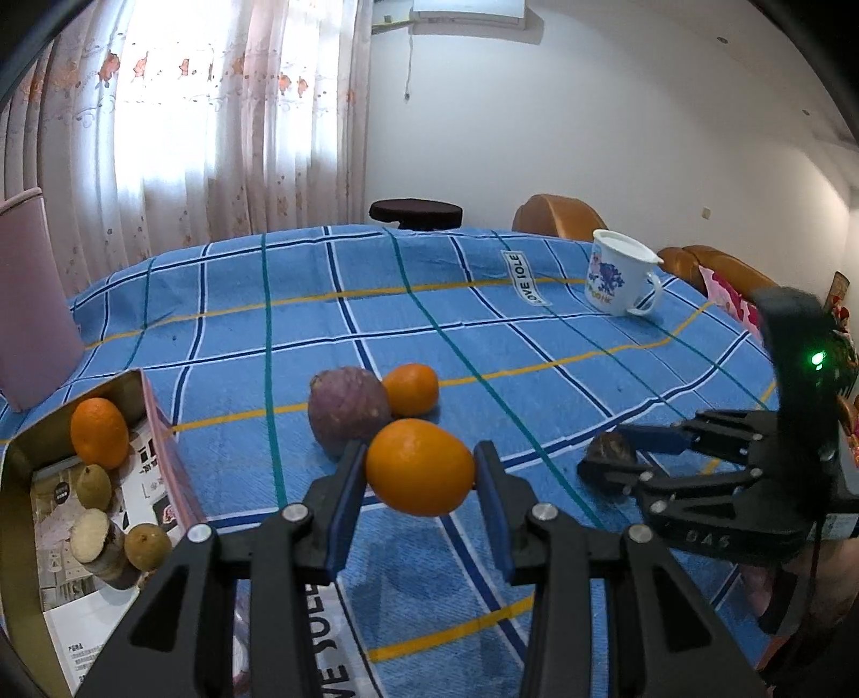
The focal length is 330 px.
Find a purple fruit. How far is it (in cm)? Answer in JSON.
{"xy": [348, 411], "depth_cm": 15.9}
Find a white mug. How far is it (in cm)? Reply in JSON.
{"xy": [620, 281], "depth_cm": 35.5}
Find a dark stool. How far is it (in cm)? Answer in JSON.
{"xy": [416, 212], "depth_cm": 185.4}
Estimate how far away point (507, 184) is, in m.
2.10
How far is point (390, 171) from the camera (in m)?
2.19
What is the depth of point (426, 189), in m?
2.24
